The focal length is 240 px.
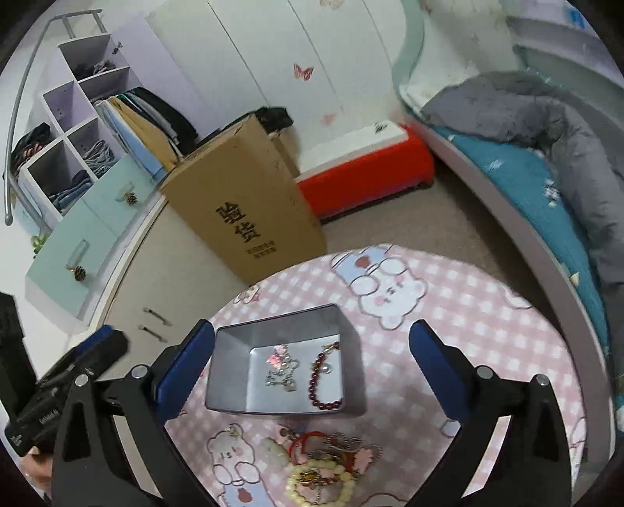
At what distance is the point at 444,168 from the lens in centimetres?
137.2

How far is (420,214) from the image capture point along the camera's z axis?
1.239m

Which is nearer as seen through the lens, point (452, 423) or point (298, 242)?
point (452, 423)

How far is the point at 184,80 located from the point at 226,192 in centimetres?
87.5

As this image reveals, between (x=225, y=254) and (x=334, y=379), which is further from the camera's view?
(x=225, y=254)

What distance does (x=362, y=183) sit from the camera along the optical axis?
50.34 inches

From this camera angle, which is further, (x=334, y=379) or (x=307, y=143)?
(x=307, y=143)

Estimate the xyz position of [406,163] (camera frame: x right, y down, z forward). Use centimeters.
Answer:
(52.7, -50.2, 118.8)

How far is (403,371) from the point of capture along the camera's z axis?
0.650 feet

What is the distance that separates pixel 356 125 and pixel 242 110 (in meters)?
0.717

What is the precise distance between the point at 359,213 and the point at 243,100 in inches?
39.76

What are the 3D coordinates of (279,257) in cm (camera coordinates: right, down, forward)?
(-15.6, 1.4, 116.0)

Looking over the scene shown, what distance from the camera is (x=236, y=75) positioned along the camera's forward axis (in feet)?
3.539

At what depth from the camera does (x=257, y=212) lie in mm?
977

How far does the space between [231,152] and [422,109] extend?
3.227ft

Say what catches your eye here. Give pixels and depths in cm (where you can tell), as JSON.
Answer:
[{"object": "pink checked cloth", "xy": [448, 331], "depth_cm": 19.9}, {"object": "dark red bead bracelet", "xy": [326, 380]}, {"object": "tall cardboard box", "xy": [242, 202], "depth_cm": 93.2}, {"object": "grey metal tray", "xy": [233, 374], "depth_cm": 24.1}, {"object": "grey duvet", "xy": [545, 129]}, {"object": "red bench", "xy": [366, 175], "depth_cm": 124.6}]

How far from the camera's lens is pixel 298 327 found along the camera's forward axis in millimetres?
238

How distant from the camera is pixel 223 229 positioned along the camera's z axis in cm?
102.0
